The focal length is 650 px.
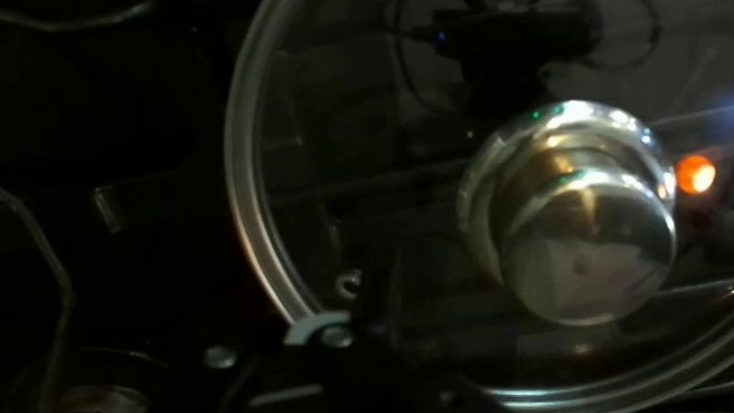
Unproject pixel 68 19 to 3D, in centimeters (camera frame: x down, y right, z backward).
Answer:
(-5.0, -7.9, -18.7)

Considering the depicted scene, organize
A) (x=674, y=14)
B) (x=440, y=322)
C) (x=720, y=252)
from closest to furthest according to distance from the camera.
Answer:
(x=674, y=14) → (x=720, y=252) → (x=440, y=322)

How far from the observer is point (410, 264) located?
9.95 inches

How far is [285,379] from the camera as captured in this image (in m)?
0.115

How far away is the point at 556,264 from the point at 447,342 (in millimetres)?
94

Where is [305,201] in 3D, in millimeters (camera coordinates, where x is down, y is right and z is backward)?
(-2, -22, -242)

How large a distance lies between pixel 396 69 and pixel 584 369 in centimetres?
14.0

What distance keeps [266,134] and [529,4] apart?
98mm

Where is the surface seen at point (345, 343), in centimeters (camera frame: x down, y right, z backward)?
(2.4, -0.3, -11.4)

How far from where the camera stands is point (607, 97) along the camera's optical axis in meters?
0.217

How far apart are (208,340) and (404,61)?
148mm

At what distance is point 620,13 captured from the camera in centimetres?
20.4

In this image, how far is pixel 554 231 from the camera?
0.176 meters

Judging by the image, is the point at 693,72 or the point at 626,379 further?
the point at 626,379

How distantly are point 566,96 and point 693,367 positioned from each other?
11.1 cm

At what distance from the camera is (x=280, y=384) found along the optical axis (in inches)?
4.49

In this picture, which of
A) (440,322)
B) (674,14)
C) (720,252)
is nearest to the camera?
(674,14)

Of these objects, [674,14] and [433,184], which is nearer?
[674,14]

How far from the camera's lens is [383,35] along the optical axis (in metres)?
0.214

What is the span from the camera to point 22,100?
237mm

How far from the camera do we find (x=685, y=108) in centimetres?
21.5

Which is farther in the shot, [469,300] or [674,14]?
[469,300]

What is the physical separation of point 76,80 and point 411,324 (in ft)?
0.484
